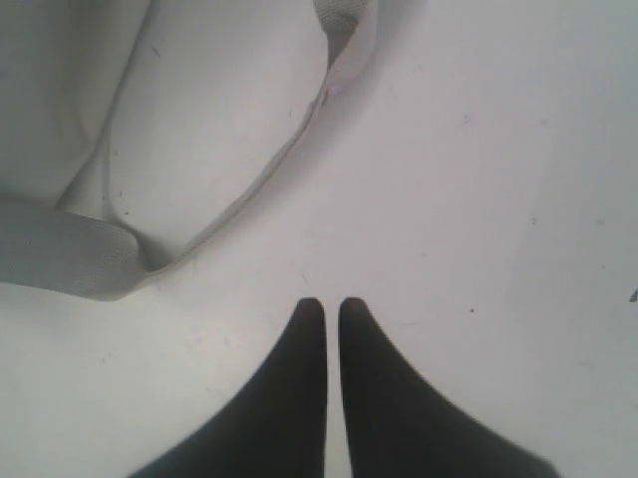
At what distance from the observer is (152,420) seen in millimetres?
271

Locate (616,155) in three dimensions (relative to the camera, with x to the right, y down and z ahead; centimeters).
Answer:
(9.4, -2.0, 15.7)

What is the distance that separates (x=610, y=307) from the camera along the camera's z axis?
0.552ft

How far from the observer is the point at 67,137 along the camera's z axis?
9.12 inches

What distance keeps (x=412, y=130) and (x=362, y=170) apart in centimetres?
2.4

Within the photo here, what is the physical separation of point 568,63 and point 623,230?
57mm

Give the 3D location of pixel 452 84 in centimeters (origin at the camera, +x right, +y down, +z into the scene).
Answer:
(4.6, -4.6, 17.1)

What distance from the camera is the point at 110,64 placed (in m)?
0.220

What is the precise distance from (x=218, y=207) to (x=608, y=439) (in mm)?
177

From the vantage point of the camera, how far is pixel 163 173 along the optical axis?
22.7cm

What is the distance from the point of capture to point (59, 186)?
24.3 centimetres

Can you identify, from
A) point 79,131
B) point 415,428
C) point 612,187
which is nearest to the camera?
point 415,428

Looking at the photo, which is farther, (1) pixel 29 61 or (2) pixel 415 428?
(1) pixel 29 61

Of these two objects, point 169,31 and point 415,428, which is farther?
point 169,31

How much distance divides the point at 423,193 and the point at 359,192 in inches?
0.98

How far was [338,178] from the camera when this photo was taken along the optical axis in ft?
0.640

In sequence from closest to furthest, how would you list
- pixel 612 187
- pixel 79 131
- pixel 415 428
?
pixel 415 428
pixel 612 187
pixel 79 131

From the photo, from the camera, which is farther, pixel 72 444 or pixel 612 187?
pixel 72 444

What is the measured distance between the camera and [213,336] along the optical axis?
0.240 meters

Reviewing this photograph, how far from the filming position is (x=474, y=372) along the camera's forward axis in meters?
0.193

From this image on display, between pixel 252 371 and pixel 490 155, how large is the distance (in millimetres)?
146

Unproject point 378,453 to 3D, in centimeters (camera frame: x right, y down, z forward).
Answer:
(0.7, 2.9, 6.1)
